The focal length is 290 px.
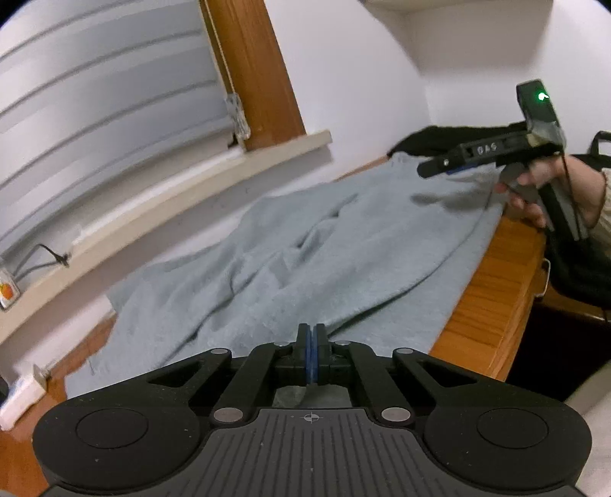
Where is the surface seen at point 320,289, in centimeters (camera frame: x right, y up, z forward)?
(0.6, -2.2, 24.1)

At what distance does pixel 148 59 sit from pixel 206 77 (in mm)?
123

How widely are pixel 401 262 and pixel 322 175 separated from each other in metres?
0.387

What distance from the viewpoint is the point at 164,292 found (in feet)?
1.010

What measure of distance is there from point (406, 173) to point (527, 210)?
0.855 feet

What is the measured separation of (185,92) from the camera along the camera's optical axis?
16.36 inches

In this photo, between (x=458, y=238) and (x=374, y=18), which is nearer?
(x=458, y=238)

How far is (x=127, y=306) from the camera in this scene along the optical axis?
0.958 ft

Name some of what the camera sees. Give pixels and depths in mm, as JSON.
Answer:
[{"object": "wooden table", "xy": [493, 306], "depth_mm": 197}, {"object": "grey garment", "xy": [306, 260], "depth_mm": 311}]

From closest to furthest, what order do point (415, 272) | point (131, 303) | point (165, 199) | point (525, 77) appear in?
point (415, 272) → point (131, 303) → point (165, 199) → point (525, 77)

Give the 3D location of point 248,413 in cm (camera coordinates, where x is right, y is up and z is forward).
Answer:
(-1.5, -3.5, 6.0)

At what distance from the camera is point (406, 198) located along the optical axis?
0.372m

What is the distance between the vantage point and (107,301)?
13.86 inches

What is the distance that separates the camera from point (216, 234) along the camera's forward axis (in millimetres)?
460

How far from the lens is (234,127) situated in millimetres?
492

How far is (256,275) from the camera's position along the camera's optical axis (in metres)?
0.299

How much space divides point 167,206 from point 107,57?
312mm

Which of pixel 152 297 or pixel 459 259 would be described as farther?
pixel 152 297
